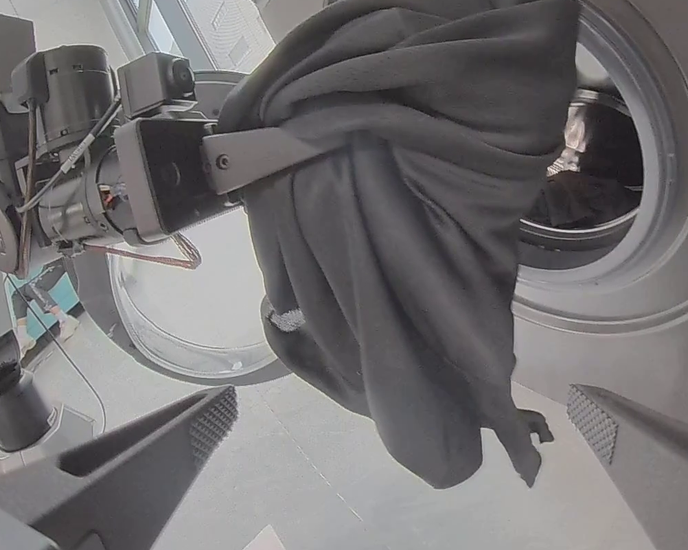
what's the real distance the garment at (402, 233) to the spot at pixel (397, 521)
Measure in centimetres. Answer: The segment joining the garment at (402, 233) and the spot at pixel (397, 521) has a length of 57.8 cm.
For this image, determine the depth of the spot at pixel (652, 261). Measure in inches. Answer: The distance between the lens and the spot at pixel (652, 261) is 8.7 in.
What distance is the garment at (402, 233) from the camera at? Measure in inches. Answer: In camera coordinates, the garment at (402, 233) has a depth of 5.5 in.
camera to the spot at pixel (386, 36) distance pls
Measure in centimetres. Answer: Measured from the camera, the spot at pixel (386, 36) is 10.8 cm away.
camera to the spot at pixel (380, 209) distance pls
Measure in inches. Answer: The spot at pixel (380, 209) appears at a camera distance of 5.5 in.
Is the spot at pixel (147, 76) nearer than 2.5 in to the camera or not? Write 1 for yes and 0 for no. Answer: 0
